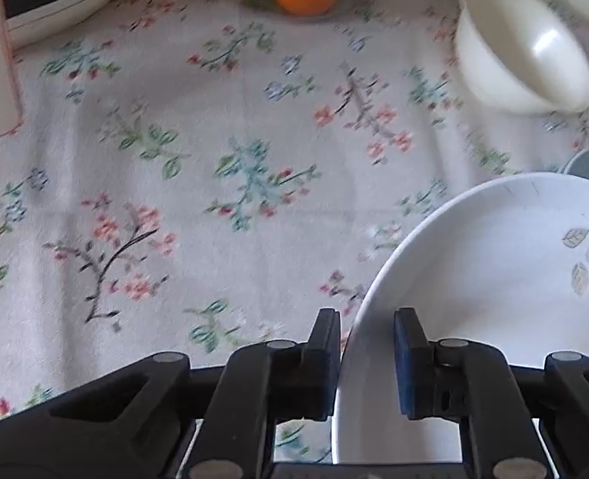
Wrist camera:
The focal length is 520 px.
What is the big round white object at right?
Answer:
It is a white plate, partly in view.
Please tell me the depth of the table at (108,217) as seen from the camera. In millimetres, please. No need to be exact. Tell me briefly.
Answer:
The table at (108,217) lies at roughly 209 mm from the camera.
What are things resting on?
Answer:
They are resting on a pale cloth printed with small flowers and leafy sprigs.
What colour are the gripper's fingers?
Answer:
Black
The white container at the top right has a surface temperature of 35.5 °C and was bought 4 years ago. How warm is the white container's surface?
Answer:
The white container's surface is at 35.5 °C.
